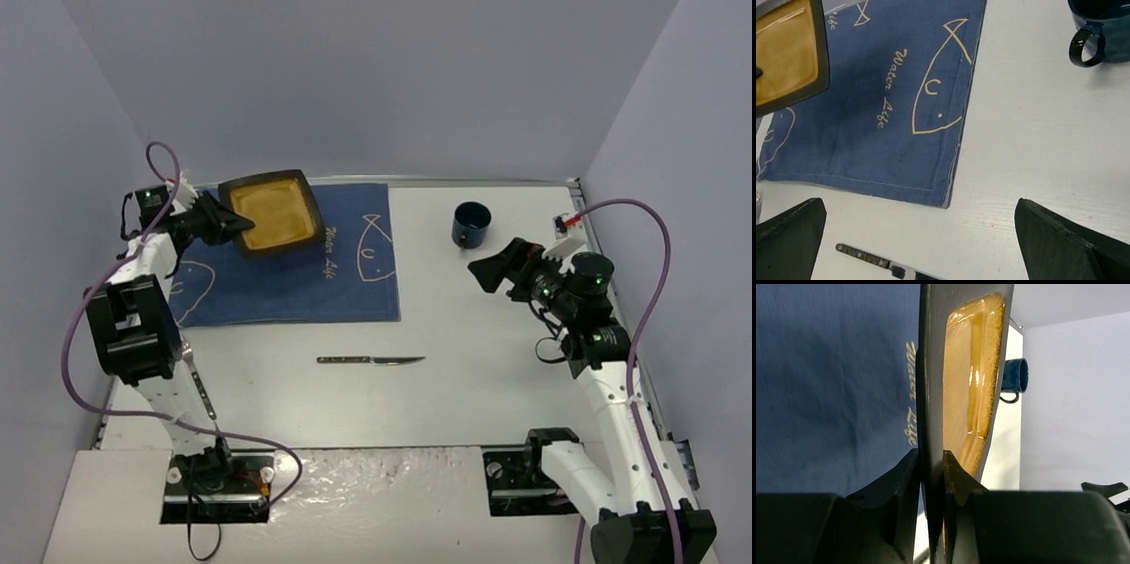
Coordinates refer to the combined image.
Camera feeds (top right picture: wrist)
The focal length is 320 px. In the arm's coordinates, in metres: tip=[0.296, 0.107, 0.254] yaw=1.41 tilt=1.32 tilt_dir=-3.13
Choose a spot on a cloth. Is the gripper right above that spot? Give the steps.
Cloth: at (896, 104)
Going straight down, the gripper lands at: (1050, 258)
Gap right in the image ≈ -0.208 m
Gap up in the image ≈ 0.265 m
Image right, in the arm's axes = (cos(yaw), sin(yaw)) = (cos(1.41), sin(1.41)) = (0.160, 0.987)
Image up, in the arm's axes = (-sin(yaw), cos(yaw)) = (-0.987, 0.160)
Move = gap right * image right + gap up * image up = -0.208 * (0.160, 0.987) + 0.265 * (-0.987, 0.160) = (-0.295, -0.163) m
Target = tip + move = (0.296, 0.107) + (-0.295, -0.163) = (0.001, -0.056) m
Length of the move = sqrt((-0.295)^2 + (-0.163)^2) = 0.337 m
Lined up (within 0.02 m)? 0.337 >= 0.02, so no
